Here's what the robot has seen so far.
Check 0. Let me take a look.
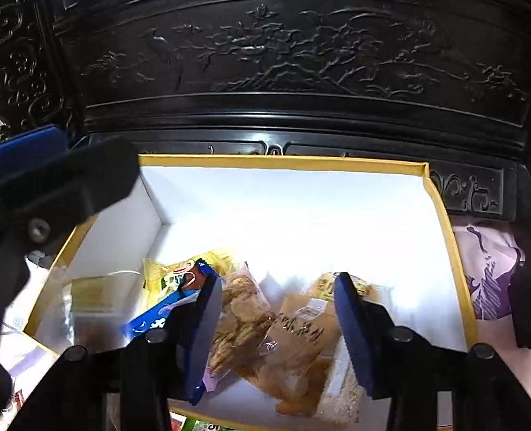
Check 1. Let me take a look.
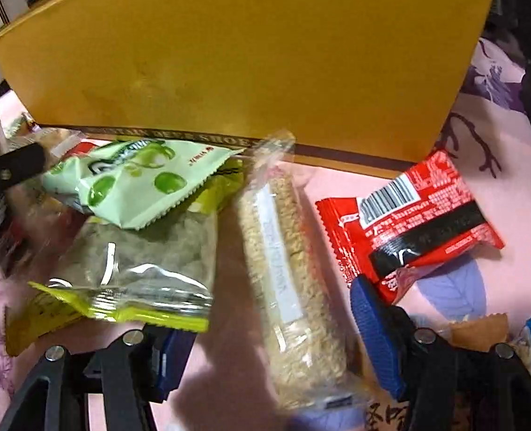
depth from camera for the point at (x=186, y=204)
Around 4.6 inches
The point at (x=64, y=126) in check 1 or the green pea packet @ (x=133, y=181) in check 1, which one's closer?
The green pea packet @ (x=133, y=181) in check 1
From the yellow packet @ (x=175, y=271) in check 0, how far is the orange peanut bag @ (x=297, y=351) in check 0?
Around 5.7 inches
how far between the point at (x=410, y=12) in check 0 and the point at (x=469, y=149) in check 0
Around 6.7 inches
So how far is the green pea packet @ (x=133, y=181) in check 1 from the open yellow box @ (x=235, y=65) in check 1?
Around 2.6 inches
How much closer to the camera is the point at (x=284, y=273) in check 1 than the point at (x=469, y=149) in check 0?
6.3 inches
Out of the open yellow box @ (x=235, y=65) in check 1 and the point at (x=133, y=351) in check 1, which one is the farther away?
The open yellow box @ (x=235, y=65) in check 1
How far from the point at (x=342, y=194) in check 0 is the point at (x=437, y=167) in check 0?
Around 4.7 inches
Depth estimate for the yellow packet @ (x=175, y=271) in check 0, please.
Around 11.0 inches
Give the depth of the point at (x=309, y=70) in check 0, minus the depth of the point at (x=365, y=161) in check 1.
4.5 inches
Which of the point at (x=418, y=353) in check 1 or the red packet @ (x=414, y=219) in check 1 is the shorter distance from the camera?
The point at (x=418, y=353) in check 1
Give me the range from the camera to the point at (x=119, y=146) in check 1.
Around 5.8 inches
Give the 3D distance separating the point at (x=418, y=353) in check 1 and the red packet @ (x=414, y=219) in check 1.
Around 2.5 inches
